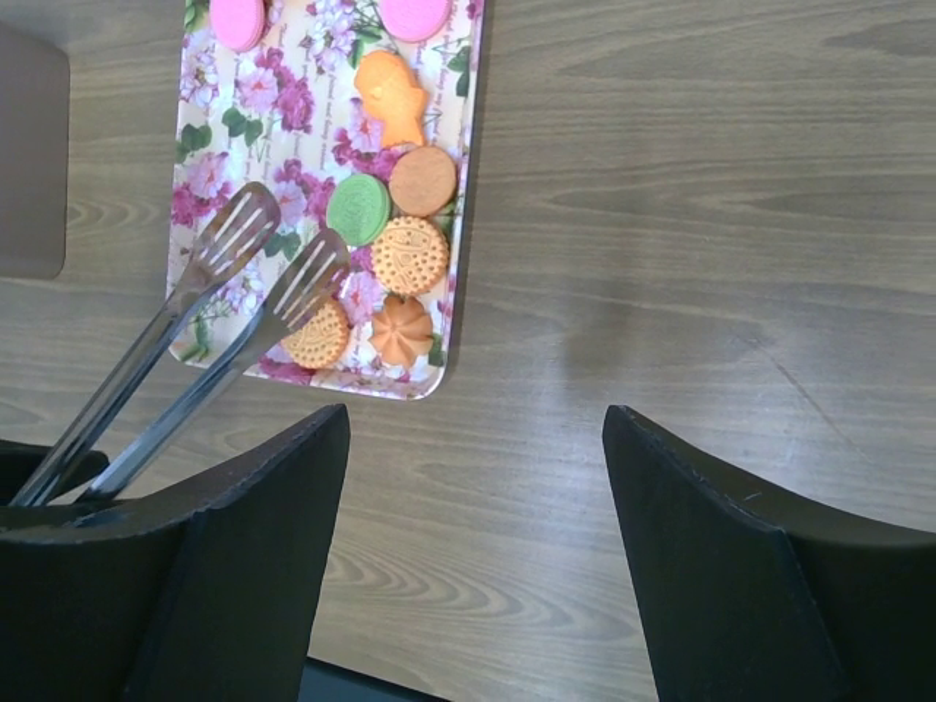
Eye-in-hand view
the flowered tray at (205, 176) from gripper fingertips	34 centimeters
